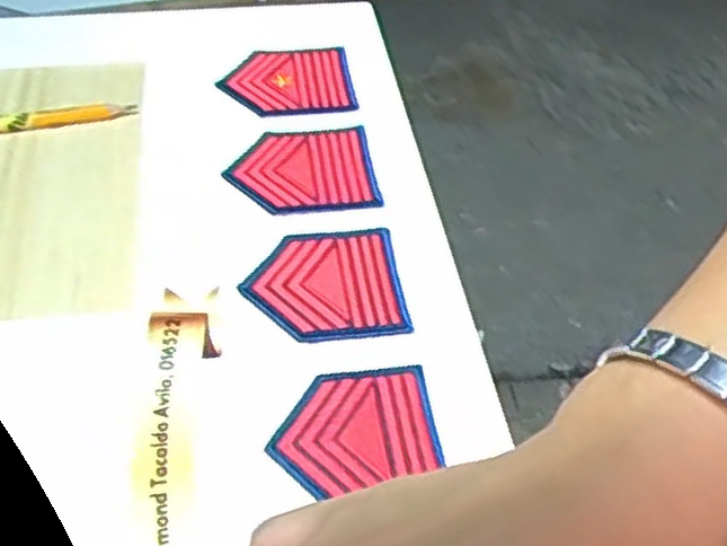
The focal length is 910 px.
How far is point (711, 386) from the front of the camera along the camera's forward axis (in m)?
0.213

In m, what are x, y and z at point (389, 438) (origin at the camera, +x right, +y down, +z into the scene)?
(0.009, 0.061, 0.334)

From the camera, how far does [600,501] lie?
0.207m

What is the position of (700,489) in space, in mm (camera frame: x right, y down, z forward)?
(76, 48, 205)

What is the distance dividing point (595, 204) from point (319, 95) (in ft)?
4.185

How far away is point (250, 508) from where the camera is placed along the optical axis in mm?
309

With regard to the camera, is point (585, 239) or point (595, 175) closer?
point (585, 239)

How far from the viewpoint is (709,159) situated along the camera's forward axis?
1856 mm

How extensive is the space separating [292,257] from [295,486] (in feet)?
0.382

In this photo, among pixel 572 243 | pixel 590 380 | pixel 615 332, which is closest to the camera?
pixel 590 380

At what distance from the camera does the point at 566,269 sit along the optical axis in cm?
150.9

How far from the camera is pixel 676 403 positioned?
21.4cm

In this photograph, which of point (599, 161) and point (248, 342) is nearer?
point (248, 342)

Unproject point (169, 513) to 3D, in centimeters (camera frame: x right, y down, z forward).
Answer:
(-6.6, 8.2, 30.8)

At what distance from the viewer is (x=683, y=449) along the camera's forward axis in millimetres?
209

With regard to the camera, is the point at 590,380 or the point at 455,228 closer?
the point at 590,380

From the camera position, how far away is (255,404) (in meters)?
0.344

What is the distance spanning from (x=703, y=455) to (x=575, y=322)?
1.233 meters

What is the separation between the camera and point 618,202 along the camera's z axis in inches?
66.75

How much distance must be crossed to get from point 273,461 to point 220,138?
0.669 ft

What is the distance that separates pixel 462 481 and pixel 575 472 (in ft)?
0.106

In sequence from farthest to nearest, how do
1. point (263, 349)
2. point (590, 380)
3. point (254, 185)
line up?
point (254, 185) > point (263, 349) > point (590, 380)

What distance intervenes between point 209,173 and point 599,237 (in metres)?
1.243
